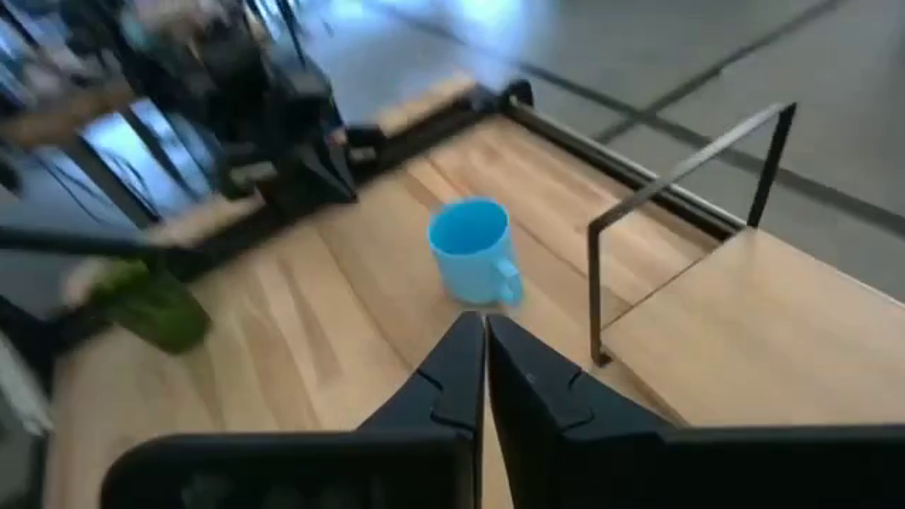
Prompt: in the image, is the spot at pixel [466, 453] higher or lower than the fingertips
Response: Lower.

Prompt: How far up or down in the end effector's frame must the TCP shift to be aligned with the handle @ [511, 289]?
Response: Down 14.2 cm.

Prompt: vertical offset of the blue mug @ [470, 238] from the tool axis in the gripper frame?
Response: Down 11.3 cm.

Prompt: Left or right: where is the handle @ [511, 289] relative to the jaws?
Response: Right.

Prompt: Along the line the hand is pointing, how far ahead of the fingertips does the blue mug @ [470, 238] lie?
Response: 40.6 cm.

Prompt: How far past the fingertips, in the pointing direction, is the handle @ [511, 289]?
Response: 33.1 cm.

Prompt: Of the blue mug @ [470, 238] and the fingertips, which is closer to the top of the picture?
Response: The blue mug @ [470, 238].

